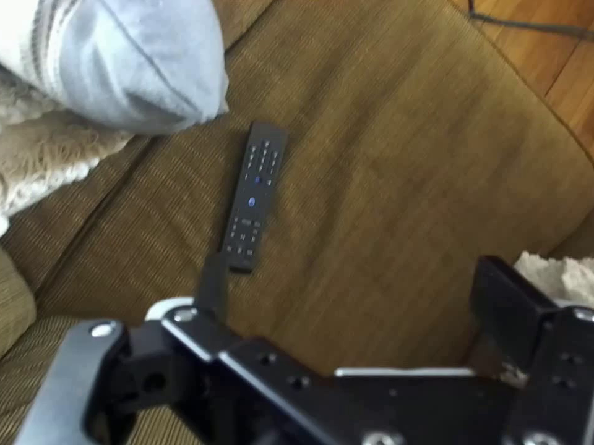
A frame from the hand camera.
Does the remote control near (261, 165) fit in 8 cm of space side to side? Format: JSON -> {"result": true}
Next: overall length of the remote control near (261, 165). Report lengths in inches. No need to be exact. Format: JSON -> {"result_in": 7}
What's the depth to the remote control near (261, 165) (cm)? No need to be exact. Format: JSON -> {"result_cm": 53}
